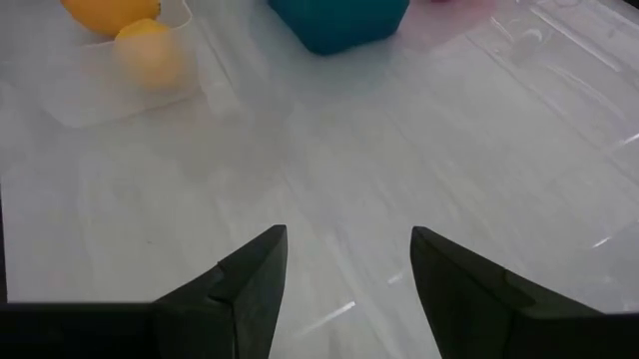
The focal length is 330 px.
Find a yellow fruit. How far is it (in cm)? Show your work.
Location: (150, 55)
Opposite edges: (126, 71), (176, 40)
Apparent size = sqrt((176 - 126)^2 + (71 - 40)^2) = 59 px
True size ≈ 4.4 cm
Depth = focal length * true size / apparent size = 330 * 4.4 / 59 = 24.6 cm
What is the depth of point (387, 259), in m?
0.218
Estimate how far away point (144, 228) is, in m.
0.217
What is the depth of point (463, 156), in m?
0.272
